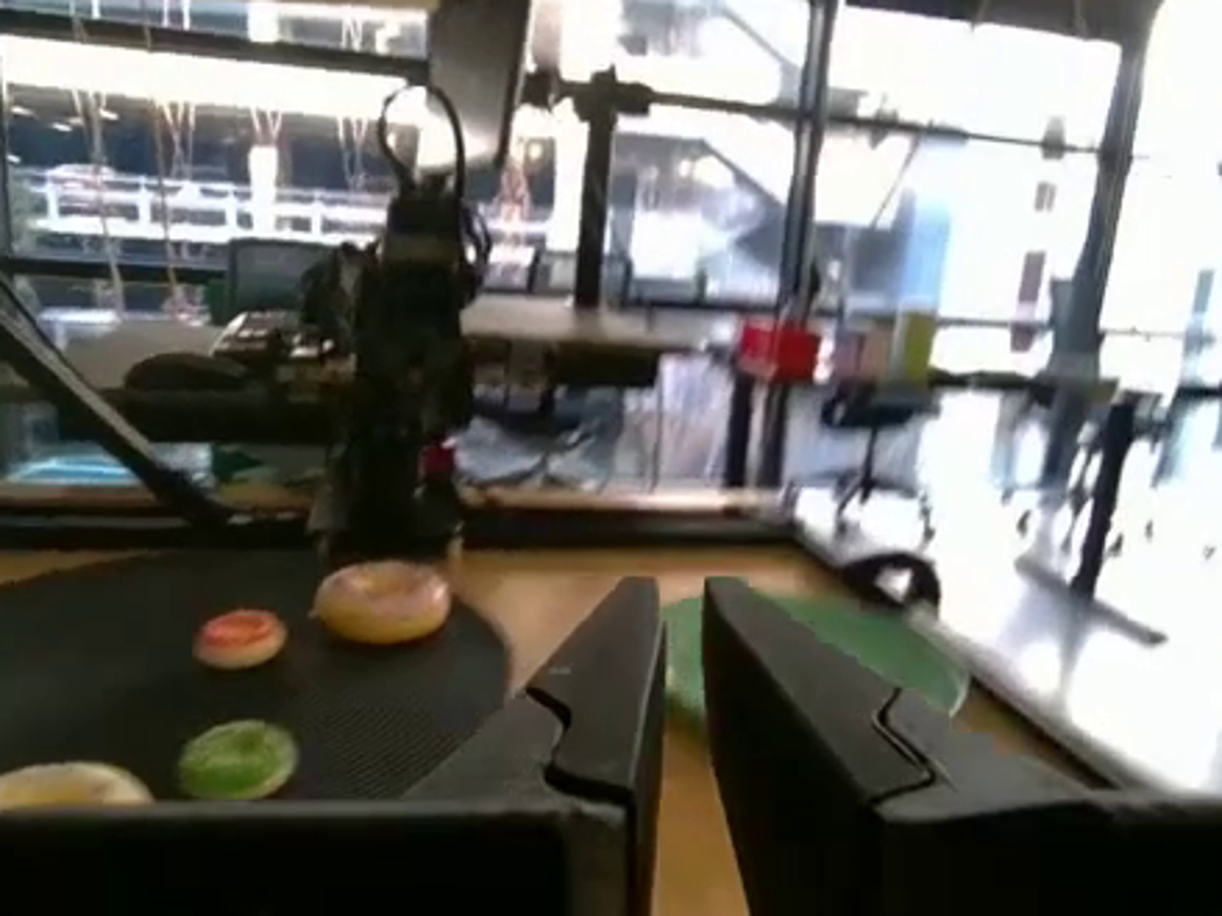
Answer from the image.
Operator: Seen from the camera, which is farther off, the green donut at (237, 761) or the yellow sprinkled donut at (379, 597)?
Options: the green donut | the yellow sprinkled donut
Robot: the yellow sprinkled donut
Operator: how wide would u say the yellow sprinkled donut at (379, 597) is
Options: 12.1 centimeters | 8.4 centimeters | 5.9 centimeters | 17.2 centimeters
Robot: 8.4 centimeters
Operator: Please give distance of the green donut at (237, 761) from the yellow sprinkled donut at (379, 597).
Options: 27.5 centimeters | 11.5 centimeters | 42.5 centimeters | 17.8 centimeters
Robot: 17.8 centimeters
